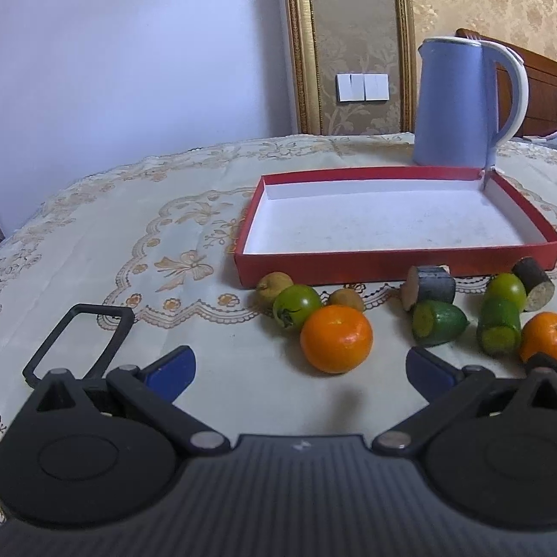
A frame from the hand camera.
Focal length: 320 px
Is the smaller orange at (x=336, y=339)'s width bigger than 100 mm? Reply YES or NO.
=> NO
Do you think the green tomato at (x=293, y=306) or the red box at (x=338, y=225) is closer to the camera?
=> the green tomato
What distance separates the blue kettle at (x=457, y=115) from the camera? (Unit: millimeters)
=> 412 mm
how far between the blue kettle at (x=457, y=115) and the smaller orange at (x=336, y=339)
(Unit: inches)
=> 16.7 in
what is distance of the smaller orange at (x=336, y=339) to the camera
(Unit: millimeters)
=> 187 mm
